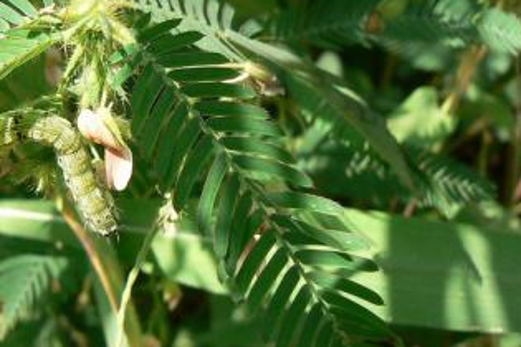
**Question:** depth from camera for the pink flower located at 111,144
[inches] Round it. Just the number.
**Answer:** 8

